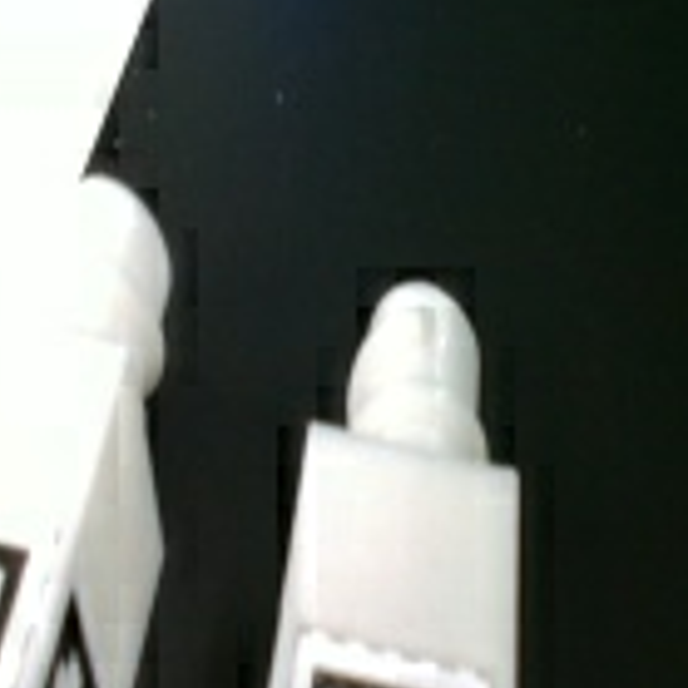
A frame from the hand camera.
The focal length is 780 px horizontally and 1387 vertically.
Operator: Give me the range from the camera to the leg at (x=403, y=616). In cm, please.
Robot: About 9.8 cm
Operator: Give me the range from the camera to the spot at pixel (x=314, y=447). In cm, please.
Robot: About 11.0 cm
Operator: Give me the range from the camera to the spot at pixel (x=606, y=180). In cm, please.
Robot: About 18.1 cm
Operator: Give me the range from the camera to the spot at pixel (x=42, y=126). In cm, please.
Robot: About 18.4 cm
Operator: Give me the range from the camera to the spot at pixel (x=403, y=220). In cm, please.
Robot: About 17.4 cm
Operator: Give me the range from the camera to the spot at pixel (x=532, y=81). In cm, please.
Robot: About 19.6 cm
